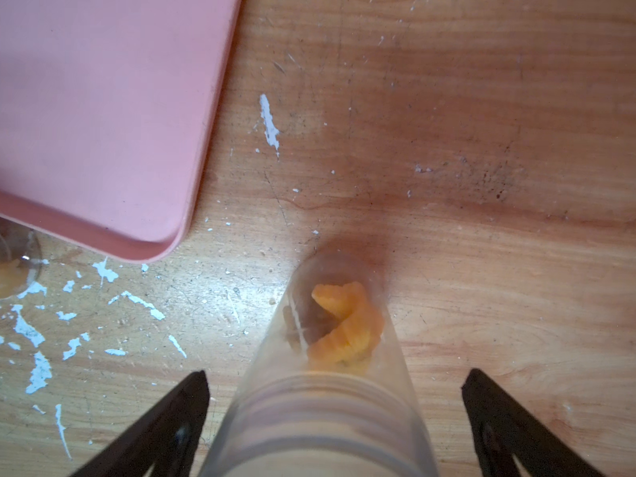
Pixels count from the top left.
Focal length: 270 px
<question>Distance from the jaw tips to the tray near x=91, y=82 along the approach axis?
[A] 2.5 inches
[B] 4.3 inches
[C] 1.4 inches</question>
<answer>B</answer>
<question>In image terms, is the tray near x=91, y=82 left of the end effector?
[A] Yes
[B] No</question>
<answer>A</answer>
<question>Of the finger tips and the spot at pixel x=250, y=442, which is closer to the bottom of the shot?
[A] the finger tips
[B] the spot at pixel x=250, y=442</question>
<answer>B</answer>
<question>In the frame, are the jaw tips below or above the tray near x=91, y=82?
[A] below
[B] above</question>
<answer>A</answer>
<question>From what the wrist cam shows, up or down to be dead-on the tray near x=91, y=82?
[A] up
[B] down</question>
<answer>A</answer>
